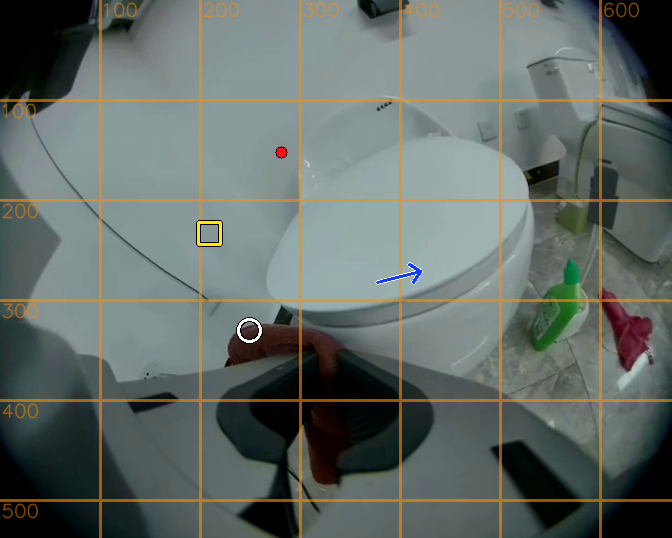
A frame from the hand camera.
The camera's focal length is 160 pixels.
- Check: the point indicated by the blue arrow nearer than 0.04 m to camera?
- no
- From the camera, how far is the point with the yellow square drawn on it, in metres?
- 0.61 m
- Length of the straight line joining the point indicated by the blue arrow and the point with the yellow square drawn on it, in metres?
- 0.81 m
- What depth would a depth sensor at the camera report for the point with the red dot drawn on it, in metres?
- 0.67 m
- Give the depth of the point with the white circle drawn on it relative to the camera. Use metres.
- 0.10 m
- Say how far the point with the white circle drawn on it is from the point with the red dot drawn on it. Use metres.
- 0.86 m
